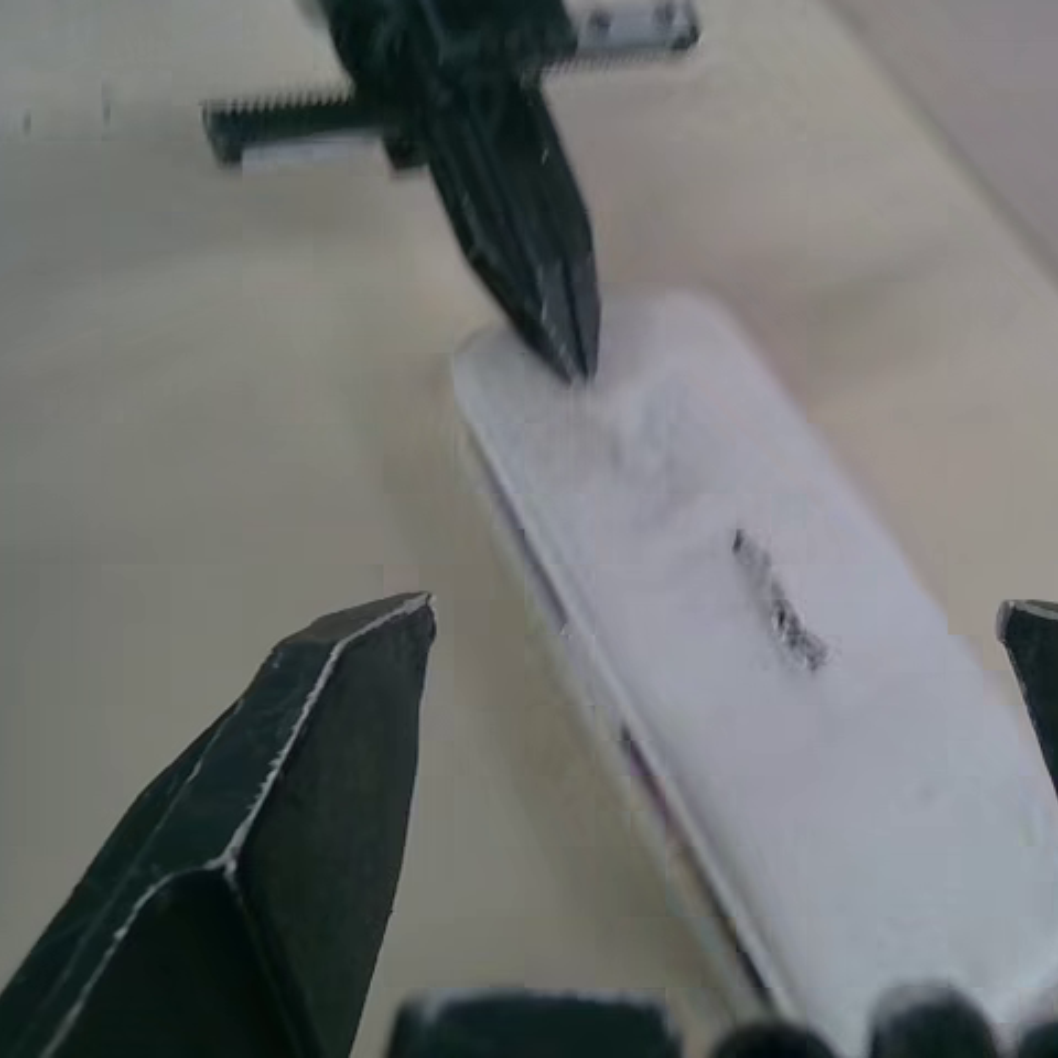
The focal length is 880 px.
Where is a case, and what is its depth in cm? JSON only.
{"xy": [779, 730], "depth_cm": 18.9}
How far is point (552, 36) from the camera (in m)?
0.206
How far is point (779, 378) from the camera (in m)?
0.251
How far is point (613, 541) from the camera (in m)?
0.206
